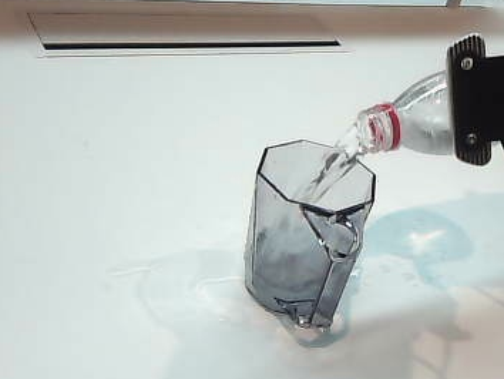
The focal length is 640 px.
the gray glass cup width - 3.0 inches
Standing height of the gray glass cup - 4.0 inches
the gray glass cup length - 4.8 inches
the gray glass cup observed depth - 16.3 inches
